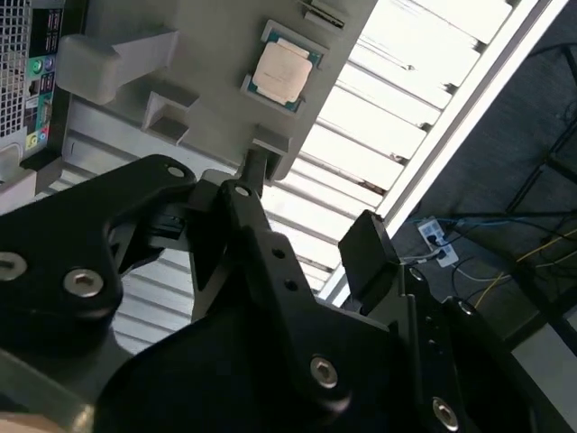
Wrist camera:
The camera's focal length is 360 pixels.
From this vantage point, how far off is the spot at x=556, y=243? ~137.2 cm
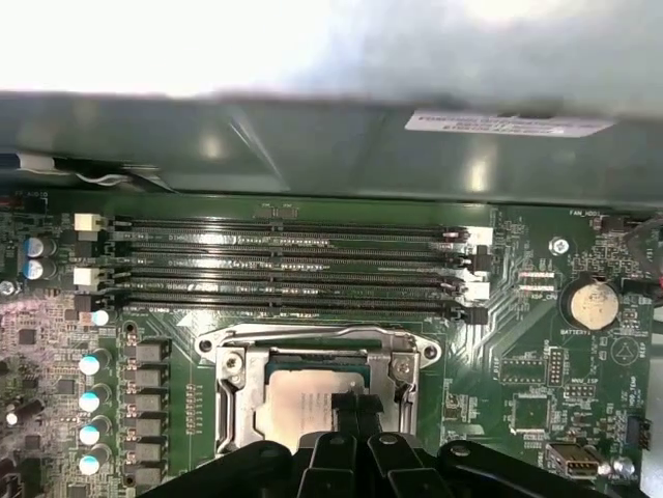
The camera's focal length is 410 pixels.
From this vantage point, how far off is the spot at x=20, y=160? ~12.1 cm
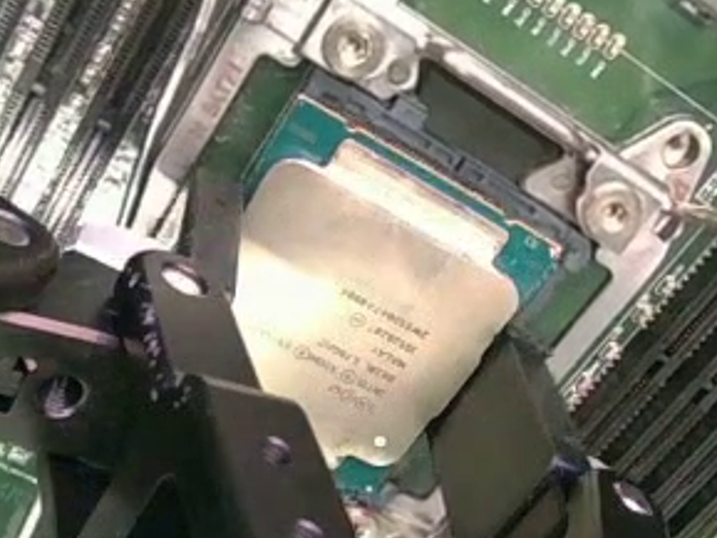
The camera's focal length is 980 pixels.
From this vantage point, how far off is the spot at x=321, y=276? ~14.2 cm
